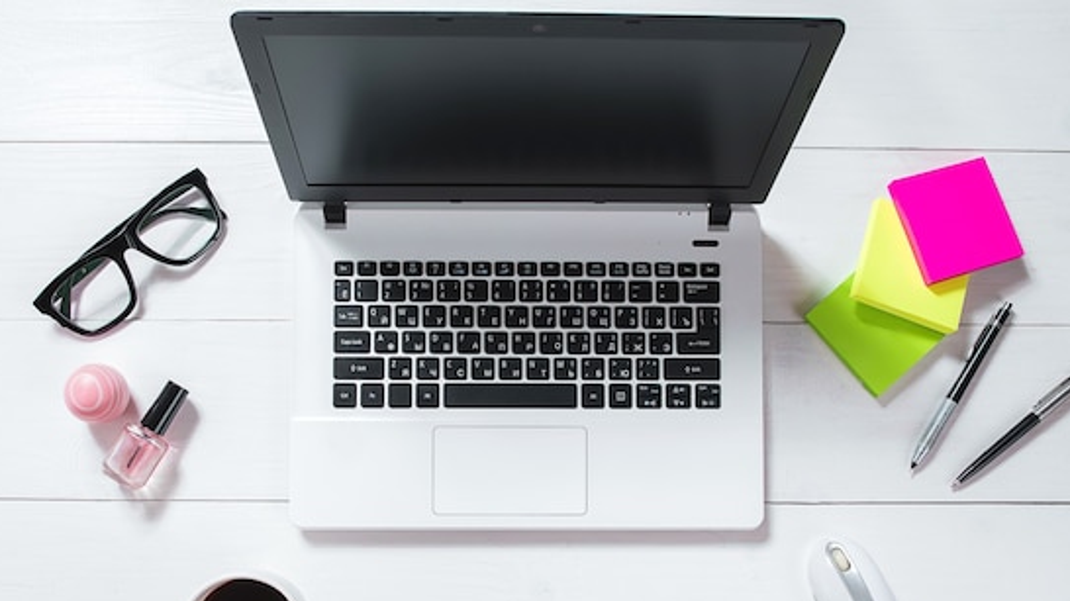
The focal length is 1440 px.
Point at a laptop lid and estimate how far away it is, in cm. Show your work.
Position in the image: (520, 94)
Edges: (255, 94), (808, 106)
Size in pixels = sqrt((808 - 255)^2 + (106 - 94)^2) = 553 px
Real size: about 33.4 cm
Distance from the camera = focal length * real size / size in pixels = 1440 * 33.4 / 553 = 87.0 cm
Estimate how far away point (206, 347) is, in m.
1.011
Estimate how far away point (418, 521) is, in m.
0.981
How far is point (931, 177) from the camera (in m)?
1.003
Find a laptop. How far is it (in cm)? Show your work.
Position in the image: (526, 259)
Edges: (502, 529), (549, 18)
Size in pixels = sqrt((549 - 502)^2 + (529 - 18)^2) = 513 px
Real size: about 34.8 cm
Distance from the camera = focal length * real size / size in pixels = 1440 * 34.8 / 513 = 97.7 cm
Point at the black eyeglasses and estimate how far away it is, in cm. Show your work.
Position in the image: (144, 233)
Edges: (55, 320), (210, 194)
Size in pixels = sqrt((210 - 55)^2 + (320 - 194)^2) = 200 px
Real size: about 14.0 cm
Distance from the camera = focal length * real size / size in pixels = 1440 * 14.0 / 200 = 100.8 cm
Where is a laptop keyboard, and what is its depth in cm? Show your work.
Position in the image: (526, 335)
Edges: (338, 331), (718, 335)
Size in pixels = sqrt((718 - 338)^2 + (335 - 331)^2) = 380 px
Real size: about 25.8 cm
Distance from the camera = focal length * real size / size in pixels = 1440 * 25.8 / 380 = 97.8 cm
